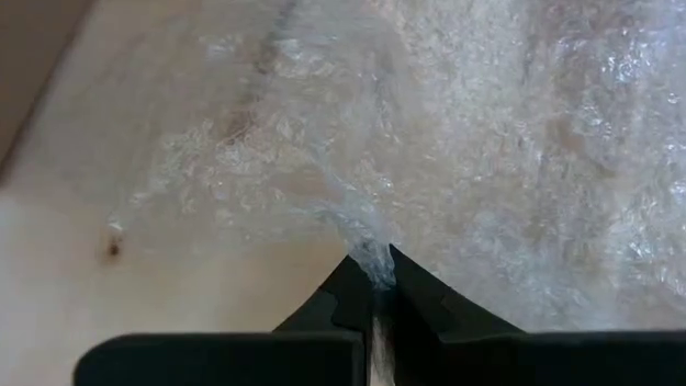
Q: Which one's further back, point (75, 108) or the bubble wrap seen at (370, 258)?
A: point (75, 108)
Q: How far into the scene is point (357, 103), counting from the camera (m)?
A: 0.156
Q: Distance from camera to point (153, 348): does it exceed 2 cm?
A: yes
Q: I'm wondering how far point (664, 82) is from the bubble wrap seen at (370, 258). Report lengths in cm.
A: 17.6
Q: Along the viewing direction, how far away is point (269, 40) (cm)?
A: 16.0
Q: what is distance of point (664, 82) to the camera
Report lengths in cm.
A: 16.5
